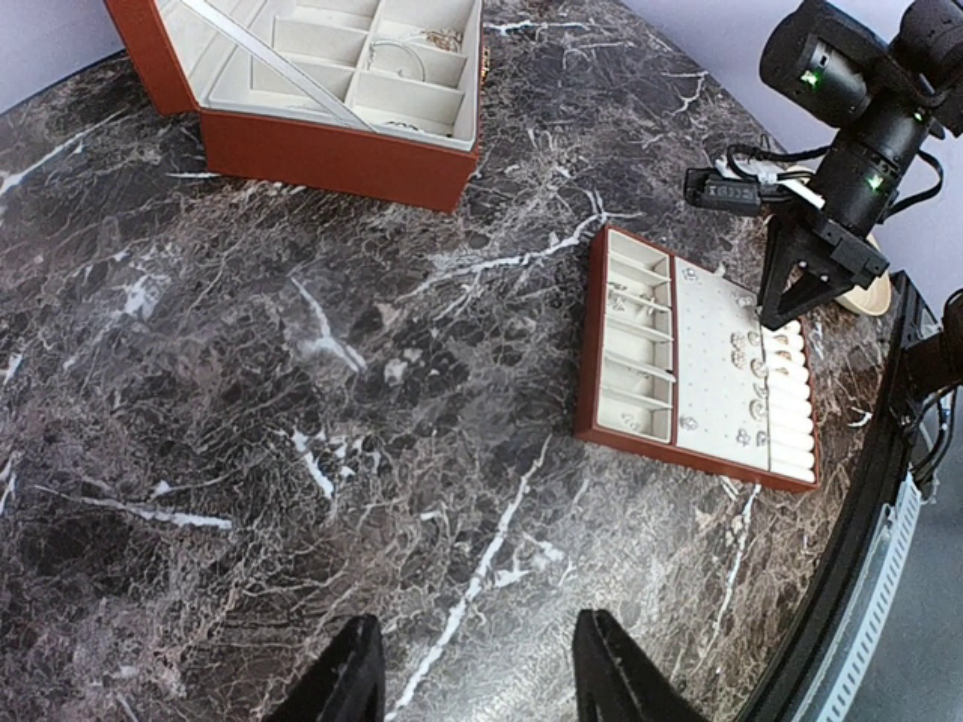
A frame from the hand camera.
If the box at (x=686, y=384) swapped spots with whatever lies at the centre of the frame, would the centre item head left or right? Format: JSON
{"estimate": "right"}
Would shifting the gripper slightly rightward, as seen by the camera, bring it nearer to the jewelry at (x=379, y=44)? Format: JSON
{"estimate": "no"}
